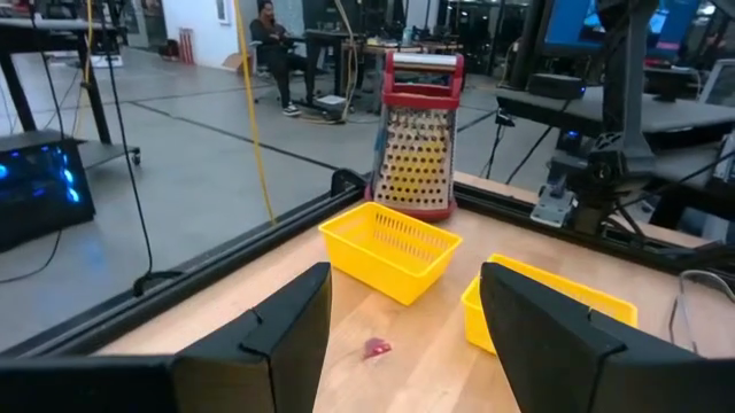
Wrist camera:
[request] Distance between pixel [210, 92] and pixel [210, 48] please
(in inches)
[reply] 55.1
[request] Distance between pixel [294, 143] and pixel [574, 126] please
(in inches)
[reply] 115.3
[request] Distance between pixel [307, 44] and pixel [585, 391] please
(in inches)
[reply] 191.6
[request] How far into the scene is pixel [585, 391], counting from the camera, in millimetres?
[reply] 63
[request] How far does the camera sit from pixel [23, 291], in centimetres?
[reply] 155.8
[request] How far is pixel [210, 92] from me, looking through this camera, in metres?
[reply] 5.007
